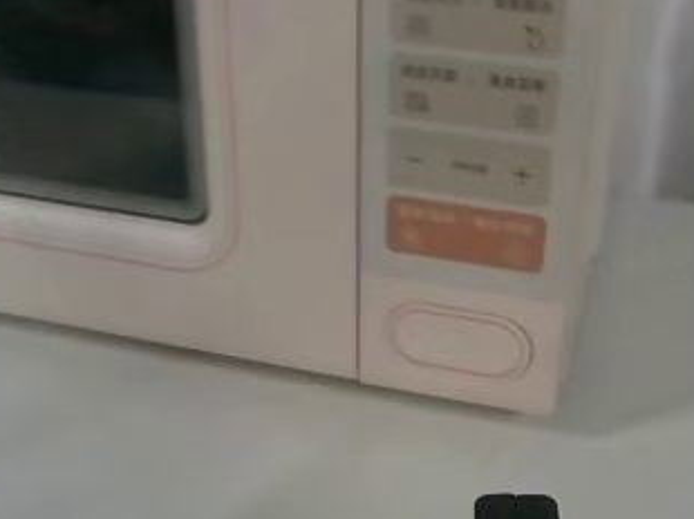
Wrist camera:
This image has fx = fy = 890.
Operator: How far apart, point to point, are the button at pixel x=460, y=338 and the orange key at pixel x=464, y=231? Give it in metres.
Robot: About 0.046 metres.
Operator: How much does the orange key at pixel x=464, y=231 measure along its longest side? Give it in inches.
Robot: About 2.3 inches.
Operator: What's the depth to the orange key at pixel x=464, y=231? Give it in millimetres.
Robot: About 319 millimetres.
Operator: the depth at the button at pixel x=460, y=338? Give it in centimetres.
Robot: About 34.0 centimetres.
